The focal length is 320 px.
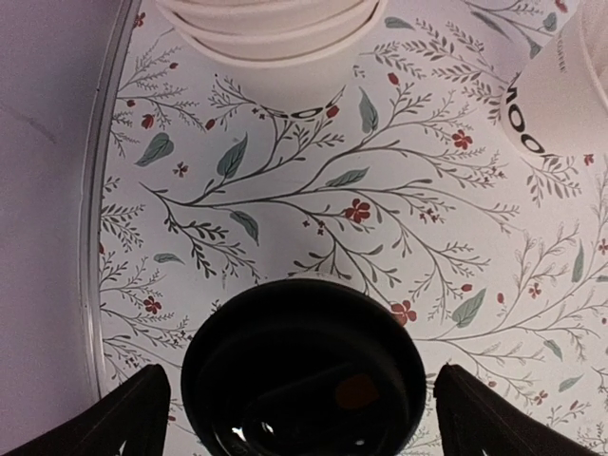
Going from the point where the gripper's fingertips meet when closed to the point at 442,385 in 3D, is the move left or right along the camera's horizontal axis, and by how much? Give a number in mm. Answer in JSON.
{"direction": "right", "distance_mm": 45}

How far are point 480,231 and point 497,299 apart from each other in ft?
0.174

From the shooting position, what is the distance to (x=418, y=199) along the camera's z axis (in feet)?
0.673

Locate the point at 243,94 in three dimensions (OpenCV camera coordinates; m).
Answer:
(-0.040, -0.090, 0.211)

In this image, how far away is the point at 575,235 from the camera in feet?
0.641

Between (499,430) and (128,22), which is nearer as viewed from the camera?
(499,430)

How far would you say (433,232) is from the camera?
0.205 m

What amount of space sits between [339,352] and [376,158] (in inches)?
5.85

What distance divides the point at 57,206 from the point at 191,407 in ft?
0.778

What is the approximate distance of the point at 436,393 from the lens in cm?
9.4

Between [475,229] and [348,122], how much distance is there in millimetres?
115

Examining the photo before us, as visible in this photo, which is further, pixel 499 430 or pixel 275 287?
pixel 275 287

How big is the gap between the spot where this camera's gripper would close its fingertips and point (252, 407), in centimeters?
1.7

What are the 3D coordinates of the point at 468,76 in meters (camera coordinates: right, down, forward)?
(0.123, -0.108, 0.200)

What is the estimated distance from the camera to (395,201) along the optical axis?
0.676 feet

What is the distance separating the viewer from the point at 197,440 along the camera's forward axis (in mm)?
220

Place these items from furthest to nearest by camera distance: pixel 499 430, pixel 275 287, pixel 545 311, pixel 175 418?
pixel 175 418, pixel 545 311, pixel 275 287, pixel 499 430

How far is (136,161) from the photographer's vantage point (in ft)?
0.718

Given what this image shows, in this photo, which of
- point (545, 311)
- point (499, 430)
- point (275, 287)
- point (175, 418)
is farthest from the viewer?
point (175, 418)

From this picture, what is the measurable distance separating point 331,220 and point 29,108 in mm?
255

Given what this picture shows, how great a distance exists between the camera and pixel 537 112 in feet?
0.493

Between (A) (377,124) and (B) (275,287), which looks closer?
(B) (275,287)

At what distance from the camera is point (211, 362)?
0.291ft

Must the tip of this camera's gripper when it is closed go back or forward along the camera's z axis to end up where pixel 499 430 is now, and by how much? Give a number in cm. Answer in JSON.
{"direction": "back", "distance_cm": 3.8}

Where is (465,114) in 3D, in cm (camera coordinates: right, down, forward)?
(11.6, -7.7, 20.1)

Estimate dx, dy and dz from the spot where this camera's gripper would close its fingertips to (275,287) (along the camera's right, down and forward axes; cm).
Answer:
(-0.9, -3.2, 0.7)

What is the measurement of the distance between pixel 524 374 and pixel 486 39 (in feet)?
0.885
